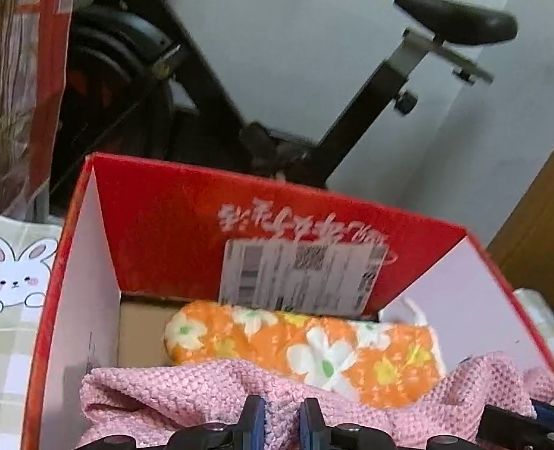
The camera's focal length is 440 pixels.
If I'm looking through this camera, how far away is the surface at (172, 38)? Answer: ~861 mm
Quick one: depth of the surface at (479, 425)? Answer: ~184 mm
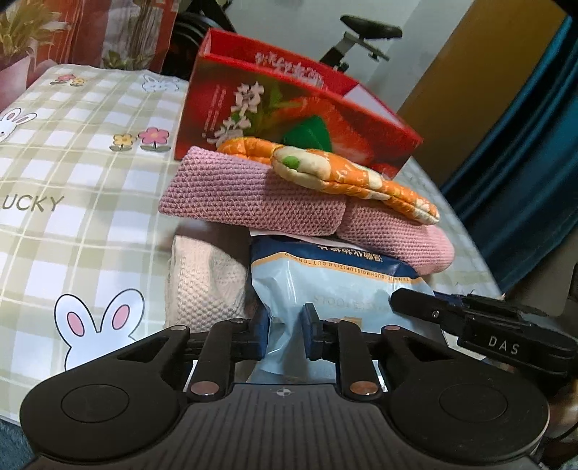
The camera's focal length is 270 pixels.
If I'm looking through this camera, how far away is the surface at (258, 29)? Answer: ~986 mm
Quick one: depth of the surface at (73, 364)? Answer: ~127 mm
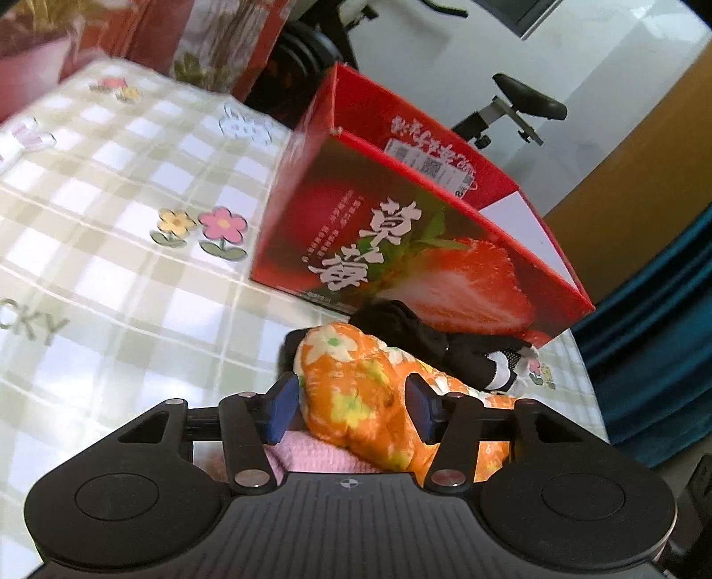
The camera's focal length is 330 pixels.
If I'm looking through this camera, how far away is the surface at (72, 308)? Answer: ~149 mm
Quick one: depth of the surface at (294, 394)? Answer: ~128 mm
